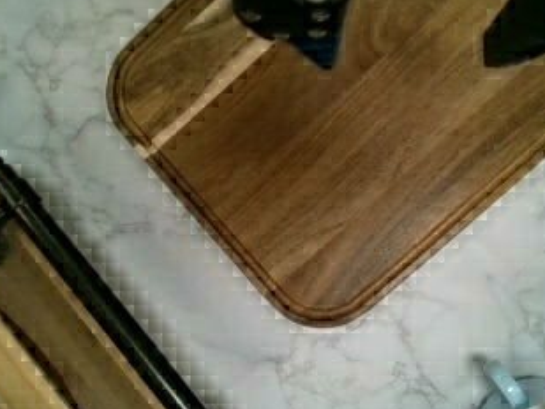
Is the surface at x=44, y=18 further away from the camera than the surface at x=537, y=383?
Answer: Yes.
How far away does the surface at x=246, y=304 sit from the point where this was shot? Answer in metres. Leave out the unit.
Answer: 0.472
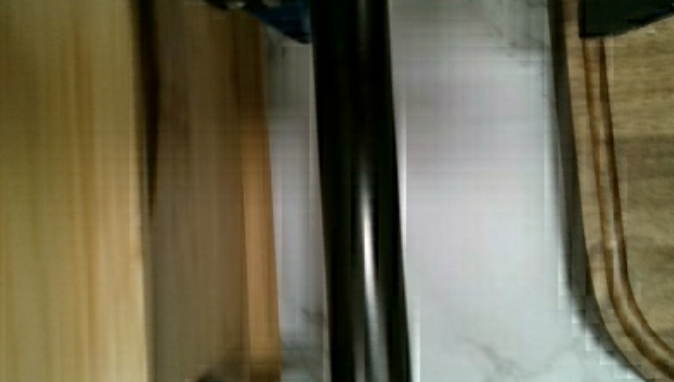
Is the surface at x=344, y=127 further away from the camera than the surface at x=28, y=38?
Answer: Yes.
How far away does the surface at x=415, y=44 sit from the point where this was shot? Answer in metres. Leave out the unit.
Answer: 0.225
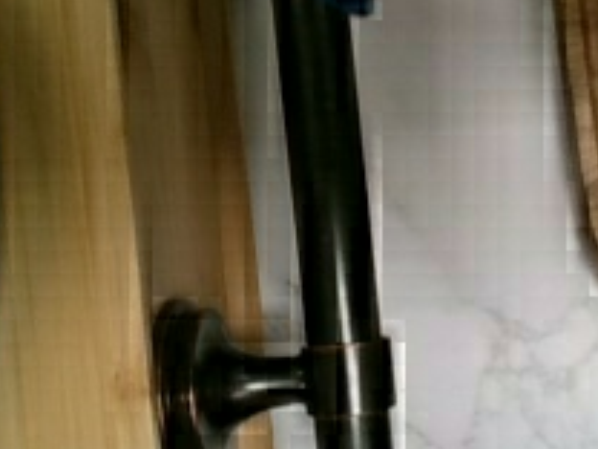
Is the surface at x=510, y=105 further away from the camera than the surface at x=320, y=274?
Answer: Yes.
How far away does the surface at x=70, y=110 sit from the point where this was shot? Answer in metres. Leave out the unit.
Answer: 0.212
